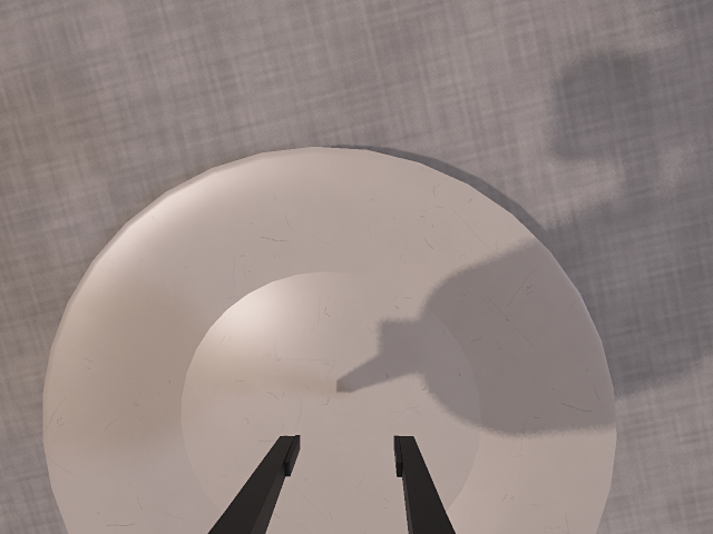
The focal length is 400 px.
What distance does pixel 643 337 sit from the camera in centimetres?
18.4

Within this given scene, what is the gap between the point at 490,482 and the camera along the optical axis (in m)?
0.188

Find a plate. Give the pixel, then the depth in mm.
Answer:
(328,354), 191 mm

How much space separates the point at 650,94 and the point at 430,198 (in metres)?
0.111

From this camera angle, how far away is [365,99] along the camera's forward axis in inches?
7.23

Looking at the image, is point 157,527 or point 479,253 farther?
point 157,527

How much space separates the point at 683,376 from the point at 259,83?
241 mm

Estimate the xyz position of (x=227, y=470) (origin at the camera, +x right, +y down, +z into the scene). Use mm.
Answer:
(-63, 99, 200)

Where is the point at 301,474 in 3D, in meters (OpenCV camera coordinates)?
(-0.027, 0.101, 0.197)

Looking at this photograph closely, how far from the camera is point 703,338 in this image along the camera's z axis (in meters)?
0.182

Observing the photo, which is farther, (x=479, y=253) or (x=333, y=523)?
(x=333, y=523)

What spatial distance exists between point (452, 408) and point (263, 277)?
10.8 centimetres

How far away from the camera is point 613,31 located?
0.569 feet

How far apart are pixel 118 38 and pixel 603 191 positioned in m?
0.232

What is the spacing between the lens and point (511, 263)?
0.551ft

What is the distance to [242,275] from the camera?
0.616 ft

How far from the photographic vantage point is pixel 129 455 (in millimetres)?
194
